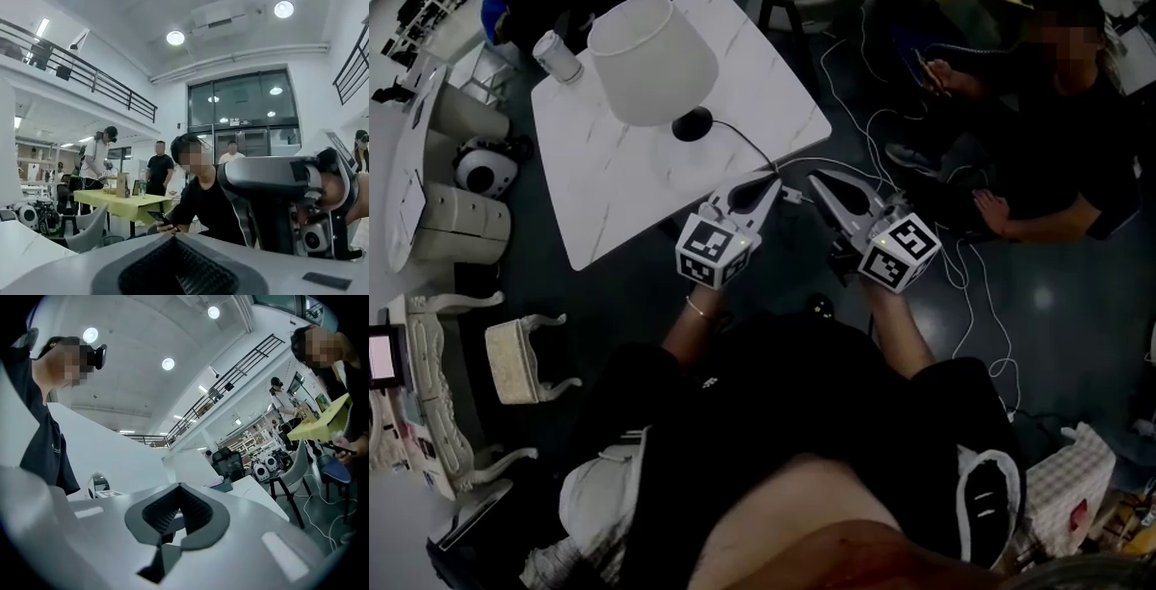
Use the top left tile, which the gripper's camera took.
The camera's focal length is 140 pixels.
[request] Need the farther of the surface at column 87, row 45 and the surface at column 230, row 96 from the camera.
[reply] surface at column 230, row 96
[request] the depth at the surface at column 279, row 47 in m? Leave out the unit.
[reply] 3.61
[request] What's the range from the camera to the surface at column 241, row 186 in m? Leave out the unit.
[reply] 0.12
